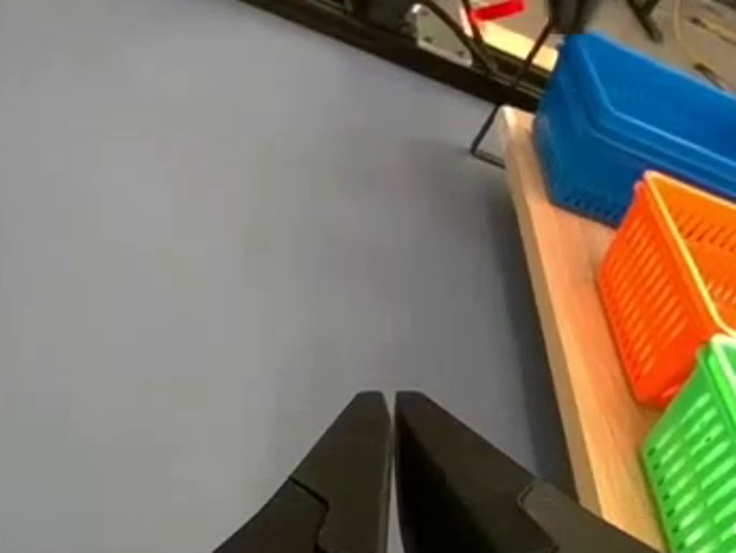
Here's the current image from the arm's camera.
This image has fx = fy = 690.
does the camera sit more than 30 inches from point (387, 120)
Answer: Nope
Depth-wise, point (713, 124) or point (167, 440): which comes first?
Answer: Point (167, 440)
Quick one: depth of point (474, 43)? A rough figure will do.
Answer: 24 inches
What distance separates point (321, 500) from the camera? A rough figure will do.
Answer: 3 inches
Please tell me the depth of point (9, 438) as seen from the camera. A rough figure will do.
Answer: 10 inches
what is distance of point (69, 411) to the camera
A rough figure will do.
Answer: 10 inches
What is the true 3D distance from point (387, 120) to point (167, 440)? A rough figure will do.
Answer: 13 inches
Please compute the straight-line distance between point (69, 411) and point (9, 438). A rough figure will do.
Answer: 1 inch
